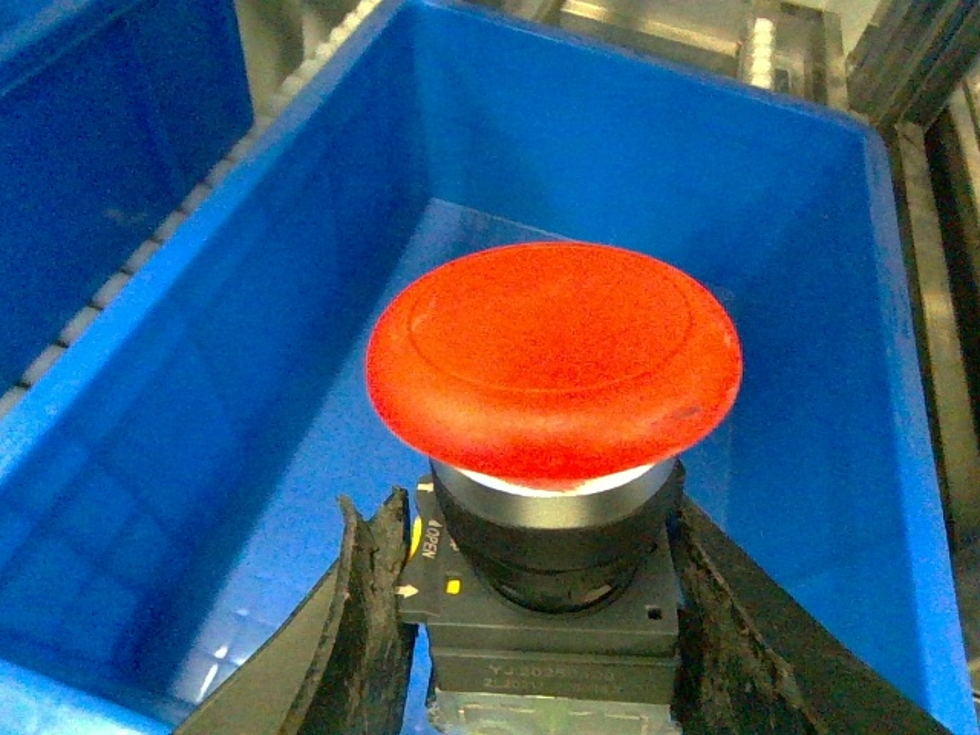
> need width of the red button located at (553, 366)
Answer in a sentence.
The true width of the red button located at (553, 366) is 1.6 in.
